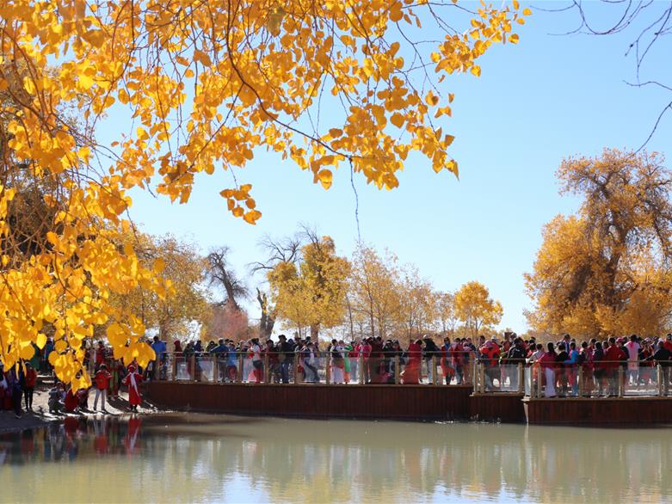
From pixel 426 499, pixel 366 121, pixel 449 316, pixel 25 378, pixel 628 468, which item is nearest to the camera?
pixel 366 121

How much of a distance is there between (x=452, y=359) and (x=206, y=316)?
87.0 feet

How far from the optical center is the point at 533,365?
25646 millimetres

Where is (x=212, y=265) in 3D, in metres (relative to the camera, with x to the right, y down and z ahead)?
(-8.96, 0.97, 71.22)

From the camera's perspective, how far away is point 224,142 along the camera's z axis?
7227 millimetres

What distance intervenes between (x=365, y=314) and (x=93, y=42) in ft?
181

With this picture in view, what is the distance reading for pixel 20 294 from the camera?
22.9 ft

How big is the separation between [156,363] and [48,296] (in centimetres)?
2632

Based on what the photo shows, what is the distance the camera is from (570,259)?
46326mm

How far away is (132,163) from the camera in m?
7.81

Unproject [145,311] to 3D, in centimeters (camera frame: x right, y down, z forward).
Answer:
(-871, 274, 4481)

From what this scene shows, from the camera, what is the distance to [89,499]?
14205 mm

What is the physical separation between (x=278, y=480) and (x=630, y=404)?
1281 centimetres

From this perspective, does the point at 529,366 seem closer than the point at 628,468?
No

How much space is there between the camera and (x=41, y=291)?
7277 mm

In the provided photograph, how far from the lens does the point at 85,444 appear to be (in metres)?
21.4

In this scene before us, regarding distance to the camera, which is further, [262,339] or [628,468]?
[262,339]

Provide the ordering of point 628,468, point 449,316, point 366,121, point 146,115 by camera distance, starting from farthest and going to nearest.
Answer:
1. point 449,316
2. point 628,468
3. point 146,115
4. point 366,121

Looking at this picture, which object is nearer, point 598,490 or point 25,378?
point 598,490

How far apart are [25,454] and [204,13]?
14626 millimetres

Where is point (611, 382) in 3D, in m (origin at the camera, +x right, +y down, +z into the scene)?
(7.24, 3.43, 25.76)

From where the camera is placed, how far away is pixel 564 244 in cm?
4673

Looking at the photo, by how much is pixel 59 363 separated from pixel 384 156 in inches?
113
